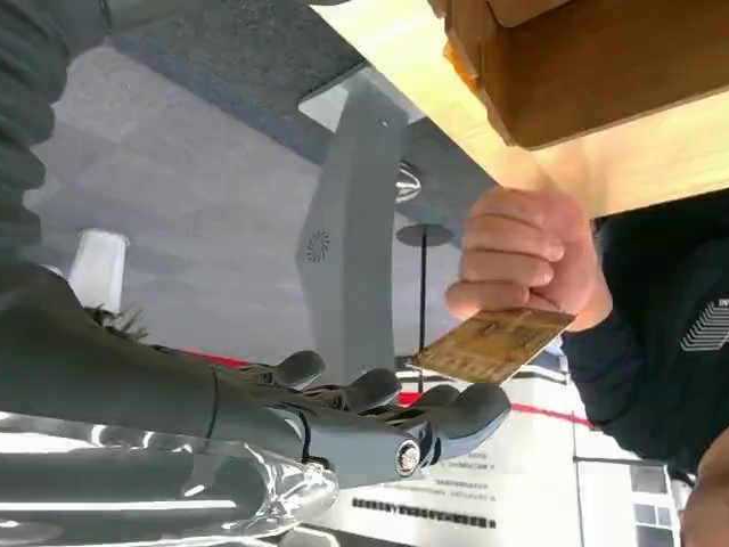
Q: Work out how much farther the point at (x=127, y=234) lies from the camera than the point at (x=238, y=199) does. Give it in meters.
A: Approximately 0.40 metres
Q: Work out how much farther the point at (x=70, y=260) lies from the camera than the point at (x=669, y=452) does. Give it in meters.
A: Approximately 2.27 metres
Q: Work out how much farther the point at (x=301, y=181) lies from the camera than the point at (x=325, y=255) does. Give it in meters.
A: Approximately 0.73 metres
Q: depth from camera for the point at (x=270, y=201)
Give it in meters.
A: Approximately 2.21 metres
